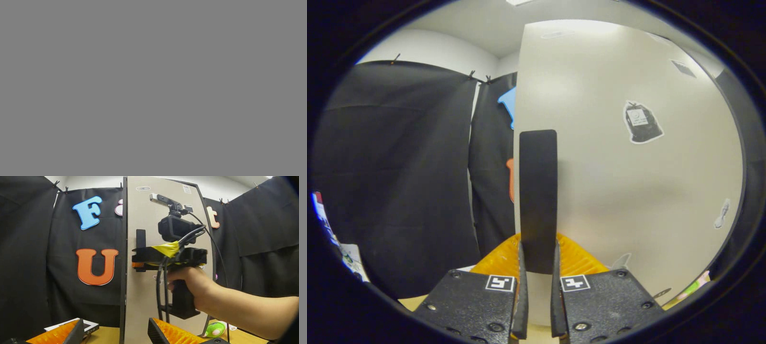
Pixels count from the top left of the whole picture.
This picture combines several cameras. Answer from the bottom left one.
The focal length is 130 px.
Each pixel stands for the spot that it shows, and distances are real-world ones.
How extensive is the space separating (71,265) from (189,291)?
0.817 m

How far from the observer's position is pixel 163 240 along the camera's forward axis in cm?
46.7

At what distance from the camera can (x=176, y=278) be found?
255 mm

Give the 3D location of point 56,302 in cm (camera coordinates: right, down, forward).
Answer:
(-64.0, 34.8, 70.5)

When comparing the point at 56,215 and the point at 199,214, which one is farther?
the point at 56,215

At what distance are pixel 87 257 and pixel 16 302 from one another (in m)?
0.608

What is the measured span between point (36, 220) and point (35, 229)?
0.076 metres

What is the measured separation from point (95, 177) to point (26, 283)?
1560mm

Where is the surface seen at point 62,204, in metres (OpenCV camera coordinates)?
(-0.690, -0.552, 0.821)

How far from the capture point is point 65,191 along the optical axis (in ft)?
2.796

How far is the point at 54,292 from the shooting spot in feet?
2.331

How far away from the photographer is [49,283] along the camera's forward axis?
700 mm

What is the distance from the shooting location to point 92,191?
0.952m

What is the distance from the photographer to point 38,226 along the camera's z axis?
0.621 m

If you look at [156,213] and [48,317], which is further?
[48,317]

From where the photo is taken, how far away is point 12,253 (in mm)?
433

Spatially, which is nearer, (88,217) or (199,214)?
(199,214)
